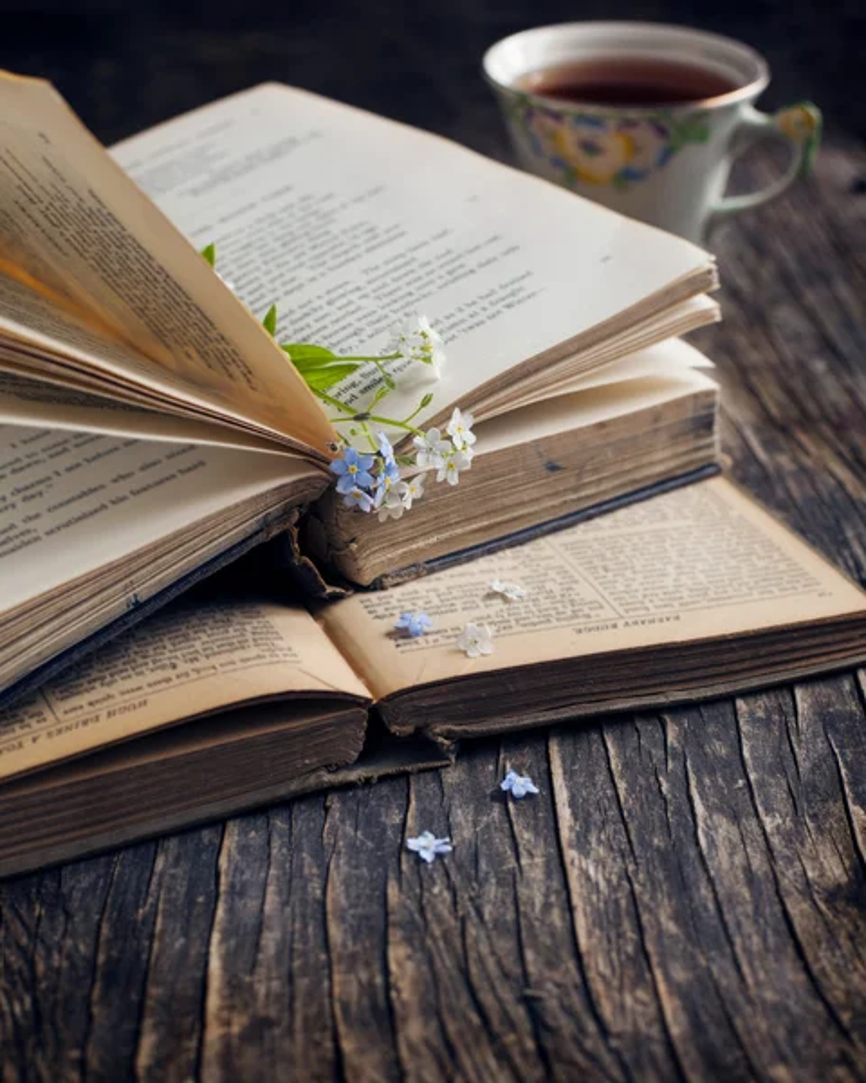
Measured across, the teacup handle seen at 785,130 comes to 2.4 centimetres.
Between the teacup handle seen at 785,130 and the forget-me-not flower seen at 419,343, the one that comes first in depth is the forget-me-not flower.
Out of the teacup handle seen at 785,130 and the ceramic teacup seen at 646,138, the one that is bigger in person is the ceramic teacup.
Along its longest axis, the forget-me-not flower seen at 419,343 measures 1.4 centimetres.
